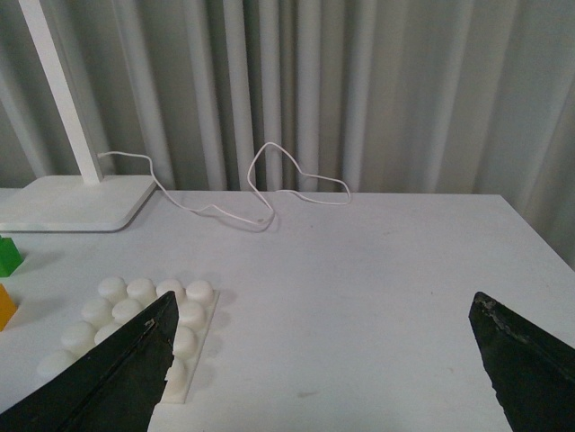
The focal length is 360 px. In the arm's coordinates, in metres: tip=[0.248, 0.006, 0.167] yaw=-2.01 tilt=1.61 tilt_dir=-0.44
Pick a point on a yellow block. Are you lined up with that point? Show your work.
Yellow block: at (6, 305)
Where the gripper would land, going straight down: below the image
Error right in the image ≈ -0.299 m
Error up in the image ≈ 0.197 m
Image right, in the arm's axes = (cos(yaw), sin(yaw)) = (cos(-2.01), sin(-2.01)) = (-0.425, -0.905)
Image up, in the arm's axes = (-sin(yaw), cos(yaw)) = (0.905, -0.425)
Move = error right * image right + error up * image up = -0.299 * (-0.425, -0.905) + 0.197 * (0.905, -0.425) = (0.305, 0.187) m
Goal = tip + move = (0.248, 0.006) + (0.305, 0.187) = (0.553, 0.193) m
Distance to move = sqrt(0.305^2 + 0.187^2) = 0.358 m
Lined up (within 0.02 m)? 0.358 >= 0.02, so no
